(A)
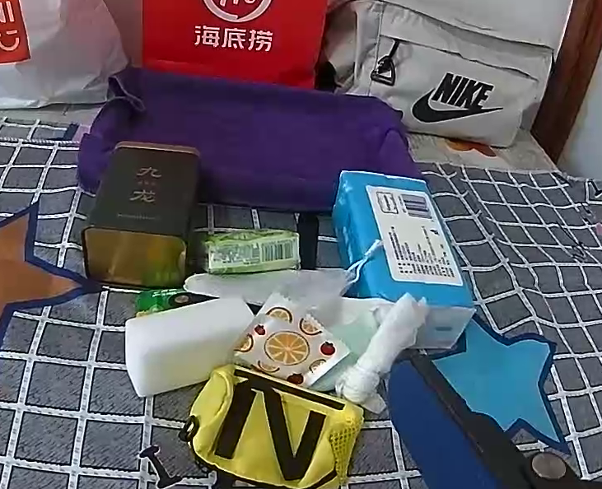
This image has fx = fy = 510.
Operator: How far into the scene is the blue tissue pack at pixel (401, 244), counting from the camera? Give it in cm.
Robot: 41 centimeters.
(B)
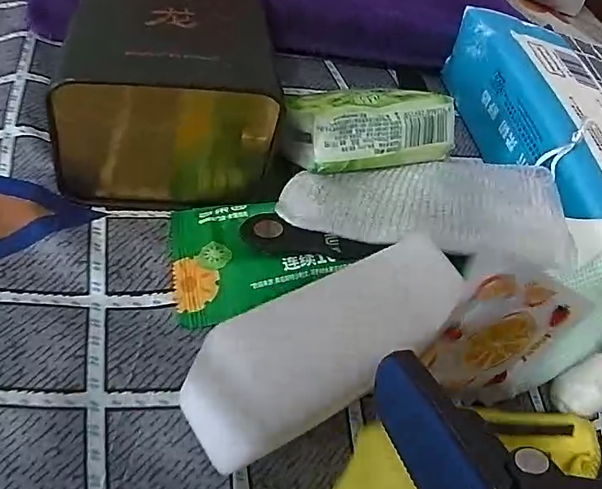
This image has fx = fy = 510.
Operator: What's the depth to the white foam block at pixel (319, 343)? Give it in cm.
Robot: 12 centimeters.
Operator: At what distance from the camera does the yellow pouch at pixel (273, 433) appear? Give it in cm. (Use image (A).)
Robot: 30 centimeters.
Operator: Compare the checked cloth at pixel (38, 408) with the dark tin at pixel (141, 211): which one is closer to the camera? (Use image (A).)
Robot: The checked cloth.
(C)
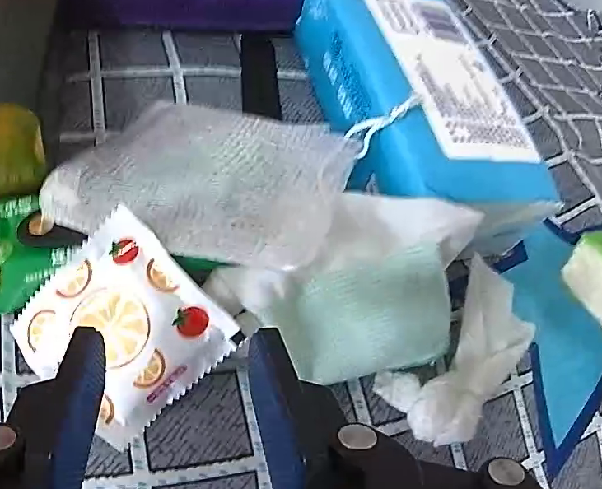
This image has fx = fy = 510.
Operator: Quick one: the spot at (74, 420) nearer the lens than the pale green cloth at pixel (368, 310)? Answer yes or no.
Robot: Yes.
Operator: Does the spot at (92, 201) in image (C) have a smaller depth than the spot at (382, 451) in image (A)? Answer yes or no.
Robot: Yes.
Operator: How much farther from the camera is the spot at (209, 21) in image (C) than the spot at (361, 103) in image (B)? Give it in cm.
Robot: 7 centimeters.
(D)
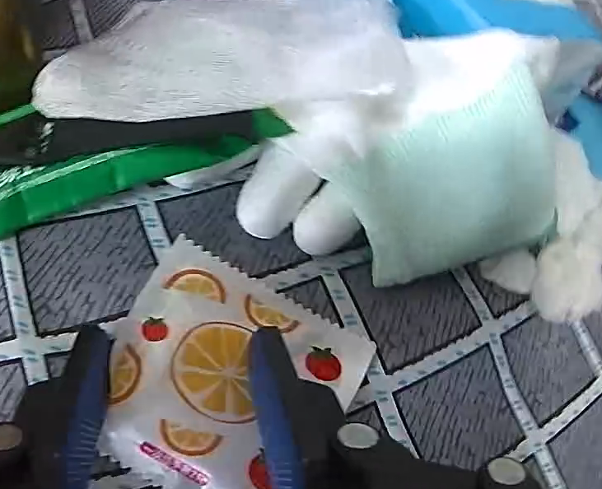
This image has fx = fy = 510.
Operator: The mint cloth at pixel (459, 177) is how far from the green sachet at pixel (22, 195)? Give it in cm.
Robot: 12 centimeters.
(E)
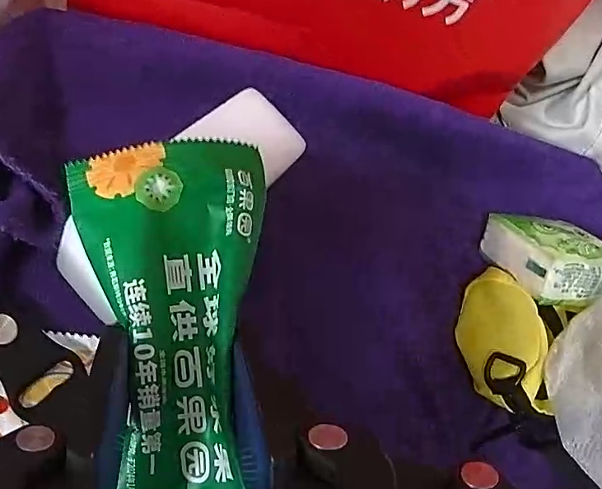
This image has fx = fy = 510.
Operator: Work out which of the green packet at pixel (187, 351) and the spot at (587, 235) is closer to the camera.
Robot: The green packet at pixel (187, 351).
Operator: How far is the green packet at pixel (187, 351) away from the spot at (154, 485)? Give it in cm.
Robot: 3 centimeters.
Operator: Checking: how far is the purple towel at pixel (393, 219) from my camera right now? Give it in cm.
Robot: 23 centimeters.
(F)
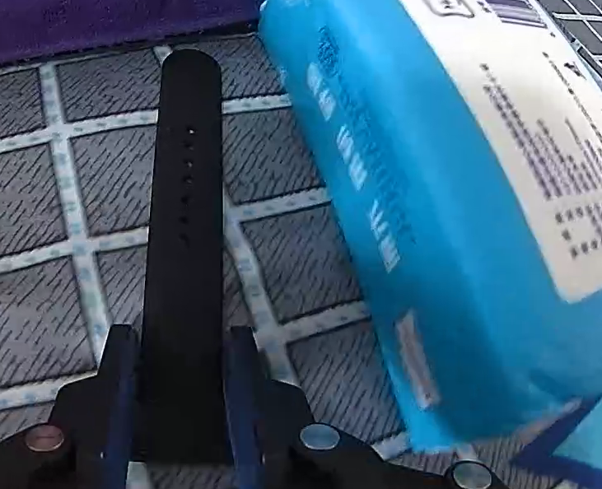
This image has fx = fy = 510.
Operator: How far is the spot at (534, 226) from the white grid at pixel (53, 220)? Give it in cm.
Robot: 12 centimeters.
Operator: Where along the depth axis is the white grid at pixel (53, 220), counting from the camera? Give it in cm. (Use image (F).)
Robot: 13 centimeters.
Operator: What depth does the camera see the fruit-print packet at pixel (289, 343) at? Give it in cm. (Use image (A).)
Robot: 32 centimeters.
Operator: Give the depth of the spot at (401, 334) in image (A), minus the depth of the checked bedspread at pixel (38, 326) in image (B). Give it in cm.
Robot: 18 centimeters.
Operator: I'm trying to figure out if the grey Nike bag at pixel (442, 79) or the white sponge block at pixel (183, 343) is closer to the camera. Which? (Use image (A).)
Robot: The white sponge block.
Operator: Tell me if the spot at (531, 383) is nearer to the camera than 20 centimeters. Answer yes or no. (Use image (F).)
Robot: Yes.
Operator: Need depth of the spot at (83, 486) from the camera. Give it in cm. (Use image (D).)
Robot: 7 centimeters.
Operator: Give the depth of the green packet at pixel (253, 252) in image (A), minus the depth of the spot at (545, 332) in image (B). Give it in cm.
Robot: 23 centimeters.
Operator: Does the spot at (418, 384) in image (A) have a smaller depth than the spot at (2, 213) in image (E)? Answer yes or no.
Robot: Yes.
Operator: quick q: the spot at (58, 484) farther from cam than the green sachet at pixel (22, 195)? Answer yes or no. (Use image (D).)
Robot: No.
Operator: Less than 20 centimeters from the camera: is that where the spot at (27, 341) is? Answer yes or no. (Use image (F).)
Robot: Yes.
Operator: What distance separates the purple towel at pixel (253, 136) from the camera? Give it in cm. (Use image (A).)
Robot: 58 centimeters.
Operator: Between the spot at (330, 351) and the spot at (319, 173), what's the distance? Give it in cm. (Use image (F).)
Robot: 6 centimeters.
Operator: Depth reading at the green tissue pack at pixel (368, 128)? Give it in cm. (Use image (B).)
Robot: 19 centimeters.
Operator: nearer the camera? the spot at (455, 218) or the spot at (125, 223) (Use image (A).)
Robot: The spot at (125, 223).
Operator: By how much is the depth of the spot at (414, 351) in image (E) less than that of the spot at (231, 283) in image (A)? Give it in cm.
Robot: 17 centimeters.
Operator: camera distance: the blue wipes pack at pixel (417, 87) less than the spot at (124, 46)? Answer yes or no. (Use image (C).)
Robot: Yes.
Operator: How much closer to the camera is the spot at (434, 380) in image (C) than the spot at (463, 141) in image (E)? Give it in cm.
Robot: 5 centimeters.
